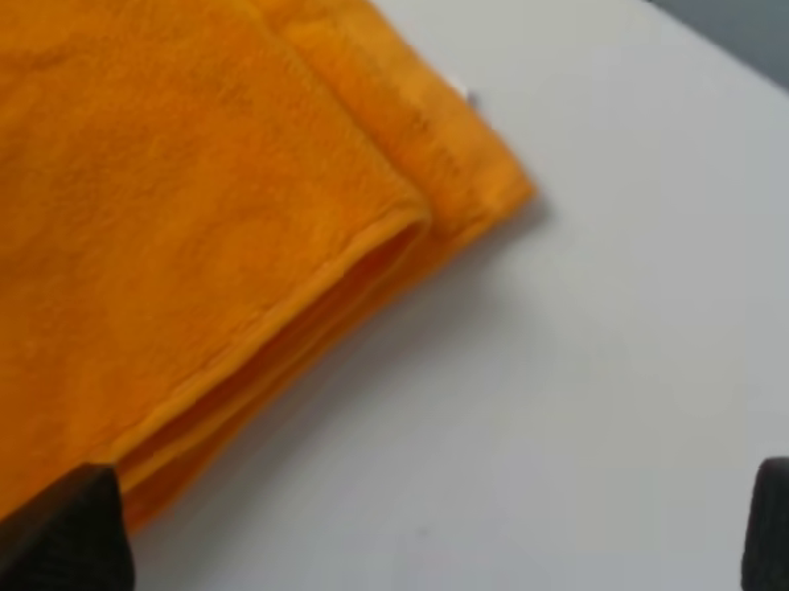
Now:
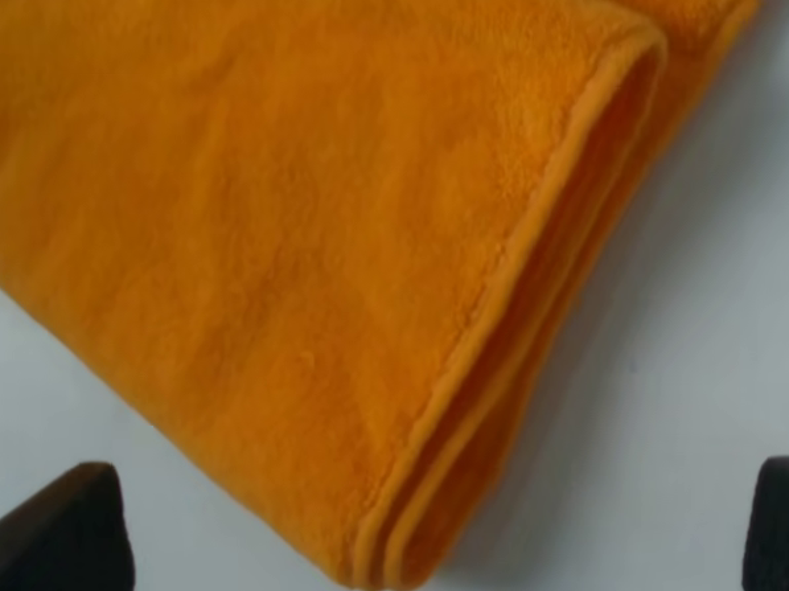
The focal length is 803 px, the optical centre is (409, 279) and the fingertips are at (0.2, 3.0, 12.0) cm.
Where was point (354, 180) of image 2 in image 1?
[140, 211]
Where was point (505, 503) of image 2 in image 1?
[163, 536]
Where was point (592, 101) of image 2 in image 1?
[371, 238]
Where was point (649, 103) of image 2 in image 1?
[400, 259]
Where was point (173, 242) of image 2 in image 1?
out of view
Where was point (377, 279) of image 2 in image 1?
[133, 301]
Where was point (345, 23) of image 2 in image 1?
[189, 83]
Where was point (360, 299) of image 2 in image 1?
[102, 313]
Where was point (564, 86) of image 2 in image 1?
[354, 218]
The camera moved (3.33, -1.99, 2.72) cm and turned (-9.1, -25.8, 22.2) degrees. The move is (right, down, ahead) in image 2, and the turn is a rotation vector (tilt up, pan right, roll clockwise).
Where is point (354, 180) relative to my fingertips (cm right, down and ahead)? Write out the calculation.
Match in image 1: (140, 211)
Lens distortion: small
Corrected for the turn = (140, 211) rotated by (9.1, 25.8, -22.2) degrees = (472, 123)
Disparity in x = 472 - 354 = 118 px
Pixels from centre = 472 - 409 = 63 px
Depth = (focal length · move right - pixels from centre · move ahead) / disparity = (803 · 3.33 - 63 · 2.72) / 118 = (2673.99 - 171.36) / 118 = 2502.63 / 118 = 21.2 cm
Right of the camera = (x - centre x) · depth / focal length = (354 - 409) · 21.2 / 803 = -1.5 cm
Down from the camera = (y - centre y) · depth / focal length = (180 - 279) · 21.2 / 803 = -2.6 cm
Offset = (right, down, depth) - fingertips = (-1.5, -2.6, 21.2) - (0.2, 3.0, 12.0) = (-1.7, -5.6, 9.2) cm
Would closing now pinch that exact spot? no
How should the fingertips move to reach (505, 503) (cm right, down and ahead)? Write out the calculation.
Match in image 1: (163, 536)
Lens distortion: small
Corrected for the turn = (163, 536) rotated by (9.1, 25.8, -22.2) degrees = (613, 402)
Disparity in x = 613 - 505 = 108 px
Pixels from centre = 613 - 409 = 204 px
Depth = (focal length · move right - pixels from centre · move ahead) / disparity = (803 · 3.33 - 204 · 2.72) / 108 = (2673.99 - 554.88) / 108 = 2119.11 / 108 = 19.6 cm
Right of the camera = (x - centre x) · depth / focal length = (505 - 409) · 19.6 / 803 = 2.3 cm
Down from the camera = (y - centre y) · depth / focal length = (503 - 279) · 19.6 / 803 = 5.5 cm
Offset = (right, down, depth) - fingertips = (2.3, 5.5, 19.6) - (0.2, 3.0, 12.0) = (2.1, 2.5, 7.6) cm
Would closing now pinch that exact spot? no
